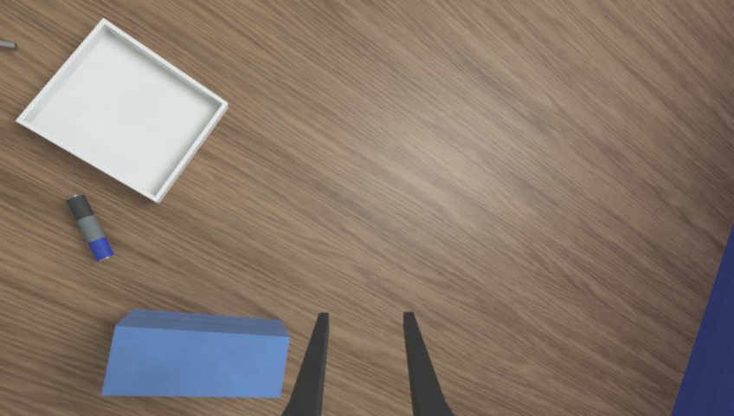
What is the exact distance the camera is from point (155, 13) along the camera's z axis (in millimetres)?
280

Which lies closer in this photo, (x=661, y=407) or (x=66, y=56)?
(x=66, y=56)

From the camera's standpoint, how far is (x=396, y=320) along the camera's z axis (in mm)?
334

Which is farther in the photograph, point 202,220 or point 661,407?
point 661,407

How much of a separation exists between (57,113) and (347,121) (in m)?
0.20

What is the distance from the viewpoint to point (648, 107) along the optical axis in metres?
0.44

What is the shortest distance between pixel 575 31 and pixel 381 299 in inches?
13.44

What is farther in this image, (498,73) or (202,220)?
(498,73)

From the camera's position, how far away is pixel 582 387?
398mm

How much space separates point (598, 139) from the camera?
0.42m

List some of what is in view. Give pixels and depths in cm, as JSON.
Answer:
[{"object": "block", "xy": [196, 355], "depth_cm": 23.9}, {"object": "tray", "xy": [125, 111], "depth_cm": 26.9}, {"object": "battery", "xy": [90, 227], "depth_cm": 25.4}]

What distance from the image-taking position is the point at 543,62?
0.40 m

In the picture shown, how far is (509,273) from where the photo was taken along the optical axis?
373 mm

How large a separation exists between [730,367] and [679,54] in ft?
1.16

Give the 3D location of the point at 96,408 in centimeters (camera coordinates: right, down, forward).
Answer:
(-17.9, 13.3, 26.1)

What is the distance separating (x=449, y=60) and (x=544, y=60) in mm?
110

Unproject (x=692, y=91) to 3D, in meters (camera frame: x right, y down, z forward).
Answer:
(0.388, -0.139, 0.469)

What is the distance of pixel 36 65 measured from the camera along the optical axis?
10.07 inches
